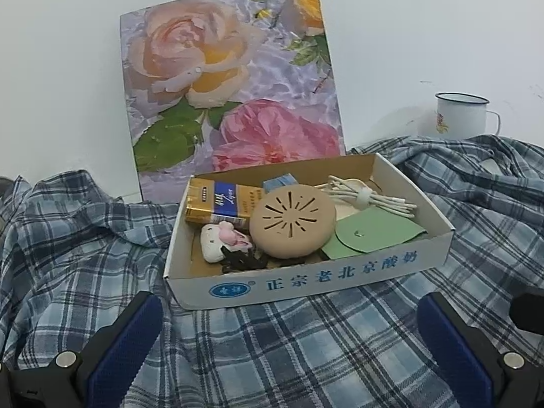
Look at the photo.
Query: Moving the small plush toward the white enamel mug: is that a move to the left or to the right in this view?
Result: right
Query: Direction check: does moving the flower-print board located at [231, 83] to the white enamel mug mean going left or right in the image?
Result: right
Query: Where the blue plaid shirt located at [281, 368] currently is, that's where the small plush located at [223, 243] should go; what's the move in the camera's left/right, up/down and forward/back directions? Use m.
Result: 0.055 to the right / 0.074 down / 0.091 back
